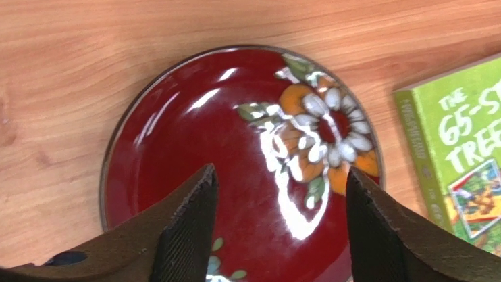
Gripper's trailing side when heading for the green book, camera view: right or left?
left

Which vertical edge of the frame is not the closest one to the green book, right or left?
left

